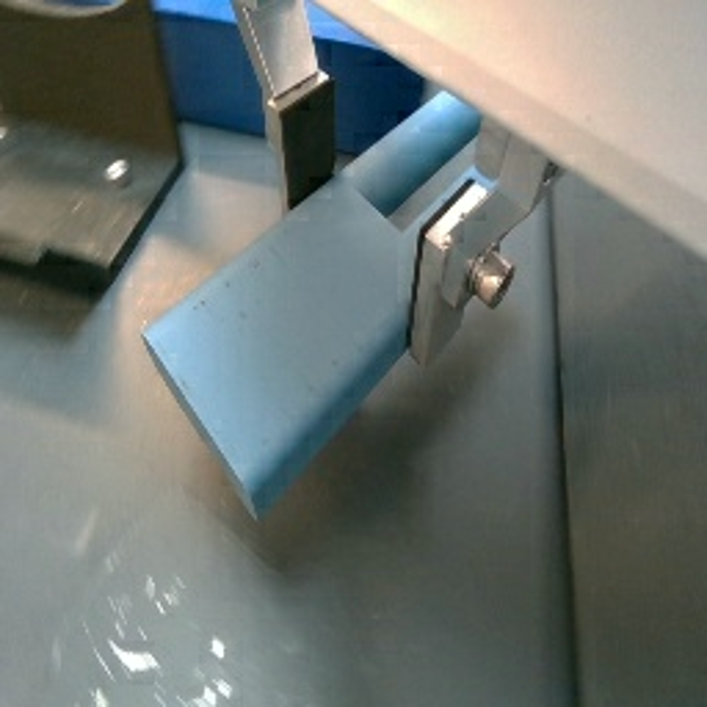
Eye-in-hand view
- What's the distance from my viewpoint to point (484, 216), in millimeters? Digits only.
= 112
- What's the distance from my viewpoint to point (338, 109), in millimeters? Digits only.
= 248
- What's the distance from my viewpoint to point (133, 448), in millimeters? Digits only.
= 163
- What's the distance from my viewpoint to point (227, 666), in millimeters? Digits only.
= 130
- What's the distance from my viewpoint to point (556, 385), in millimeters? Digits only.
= 187
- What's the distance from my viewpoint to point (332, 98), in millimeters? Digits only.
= 147
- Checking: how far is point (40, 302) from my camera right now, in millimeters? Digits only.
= 195
